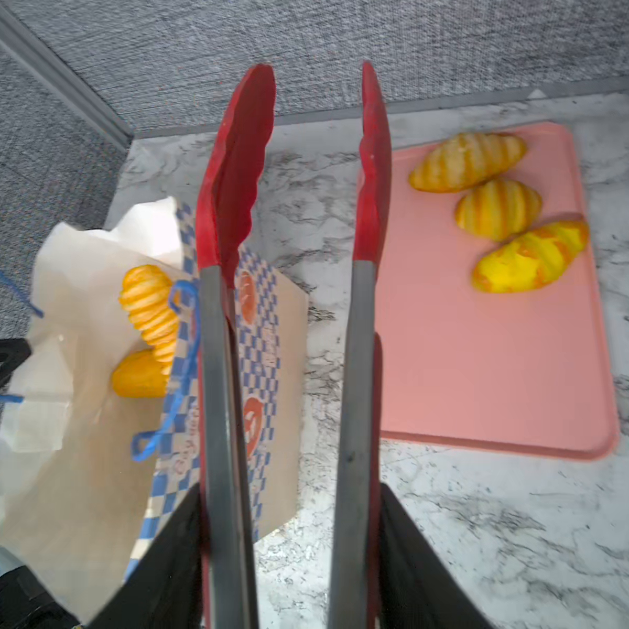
### With the camera at the origin and axes x right, y down, z forward, what are the coordinates of the little yellow roll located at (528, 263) in meters?
(0.261, -0.041, 0.387)

### Give three numbers, x, y, z, in meters: the position of the yellow-orange toy bread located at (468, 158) relative to the camera, with axes x right, y down, z forward.
(0.222, -0.169, 0.440)

